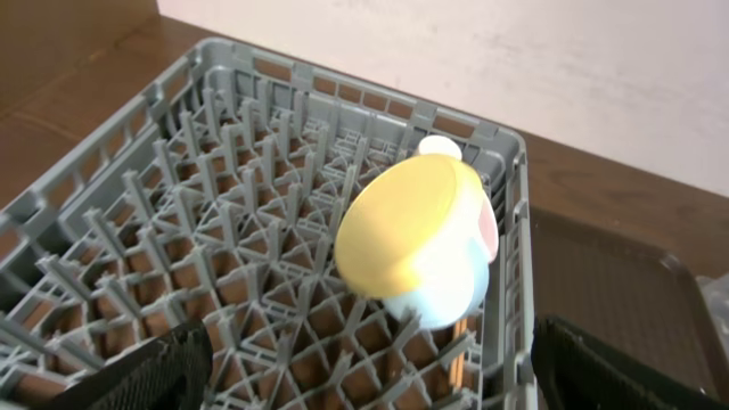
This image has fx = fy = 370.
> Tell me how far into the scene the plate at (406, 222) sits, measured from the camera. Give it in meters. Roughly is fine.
0.37 meters from the camera.
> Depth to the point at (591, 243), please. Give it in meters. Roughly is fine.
Around 0.56 meters.
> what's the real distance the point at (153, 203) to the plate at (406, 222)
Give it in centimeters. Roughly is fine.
That's roughly 32 centimeters.
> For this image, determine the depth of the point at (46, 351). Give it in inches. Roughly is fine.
13 inches or so.
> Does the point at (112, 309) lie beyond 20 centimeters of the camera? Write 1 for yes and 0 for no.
1
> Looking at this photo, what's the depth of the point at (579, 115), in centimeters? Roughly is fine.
Maybe 66 centimeters.
